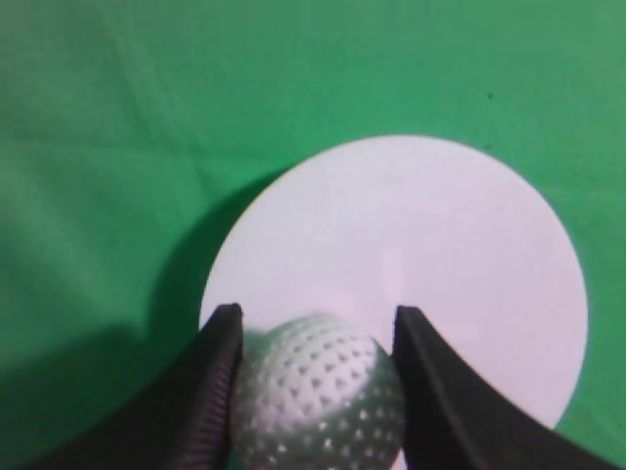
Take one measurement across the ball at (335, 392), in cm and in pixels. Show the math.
Real size ≈ 3.5 cm
Opposite edges: (233, 392), (401, 392)
Apparent size = 401 - 233 = 168 px
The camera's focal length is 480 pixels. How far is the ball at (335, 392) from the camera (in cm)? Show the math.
Depth = focal length · real size / apparent size = 480 · 3.5 / 168 = 10.0 cm
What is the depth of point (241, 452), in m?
0.094
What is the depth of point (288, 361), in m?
0.097
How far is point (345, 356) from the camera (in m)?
0.097
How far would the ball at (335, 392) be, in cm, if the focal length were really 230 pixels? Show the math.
Depth = focal length · real size / apparent size = 230 · 3.5 / 168 = 4.8 cm
